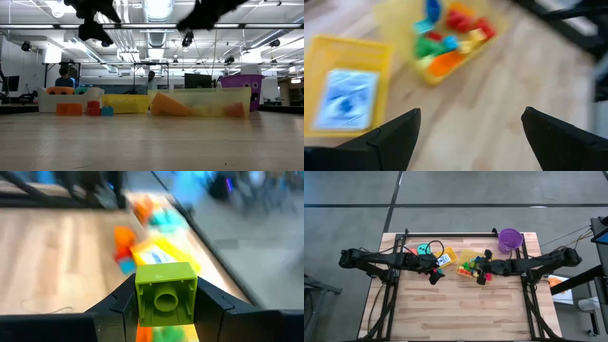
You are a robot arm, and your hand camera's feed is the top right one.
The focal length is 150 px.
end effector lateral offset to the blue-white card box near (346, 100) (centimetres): left by 17.6
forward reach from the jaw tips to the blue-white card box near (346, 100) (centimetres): 11.1
